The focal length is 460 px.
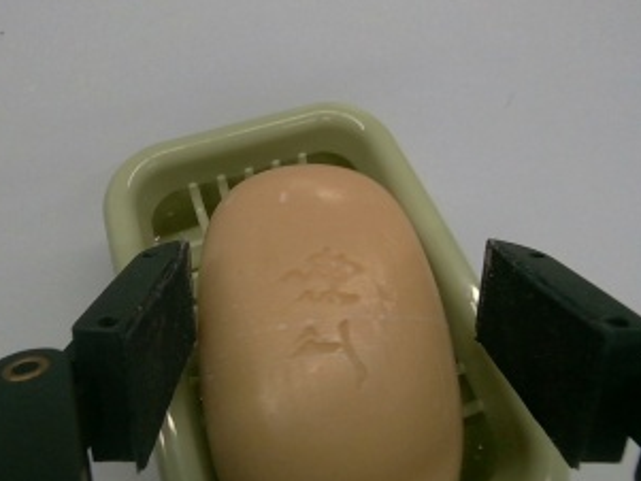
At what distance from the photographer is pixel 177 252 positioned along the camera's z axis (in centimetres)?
8.8

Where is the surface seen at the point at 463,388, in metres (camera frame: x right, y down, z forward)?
(0.035, 0.037, 0.117)

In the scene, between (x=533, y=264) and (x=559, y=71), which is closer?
(x=533, y=264)

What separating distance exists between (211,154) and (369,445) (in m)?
0.09

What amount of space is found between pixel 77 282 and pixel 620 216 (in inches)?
7.38

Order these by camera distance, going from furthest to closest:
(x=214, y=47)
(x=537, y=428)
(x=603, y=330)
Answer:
1. (x=214, y=47)
2. (x=537, y=428)
3. (x=603, y=330)

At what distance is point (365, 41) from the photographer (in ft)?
0.66

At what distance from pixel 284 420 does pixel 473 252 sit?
10.8 cm

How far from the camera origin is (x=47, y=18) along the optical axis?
0.633 feet

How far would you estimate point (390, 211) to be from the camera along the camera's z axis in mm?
94

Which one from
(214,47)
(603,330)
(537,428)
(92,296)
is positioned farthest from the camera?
(214,47)

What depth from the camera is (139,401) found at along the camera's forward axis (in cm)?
6.6

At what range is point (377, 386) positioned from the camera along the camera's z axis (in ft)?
0.24

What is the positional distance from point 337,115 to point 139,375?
100 mm

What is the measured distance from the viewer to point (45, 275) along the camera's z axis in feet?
0.46

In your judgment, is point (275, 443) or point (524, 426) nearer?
point (275, 443)

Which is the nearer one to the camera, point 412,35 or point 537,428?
point 537,428

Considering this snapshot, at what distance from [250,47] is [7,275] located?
0.13m

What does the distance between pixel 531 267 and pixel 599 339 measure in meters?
0.02

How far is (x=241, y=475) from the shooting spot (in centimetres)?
7.2

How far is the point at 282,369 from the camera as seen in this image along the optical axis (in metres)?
0.07

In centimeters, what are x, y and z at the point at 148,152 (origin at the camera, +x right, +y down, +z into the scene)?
(-4.9, -2.5, 12.7)

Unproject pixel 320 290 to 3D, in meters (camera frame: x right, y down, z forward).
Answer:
(0.000, 0.009, 0.079)
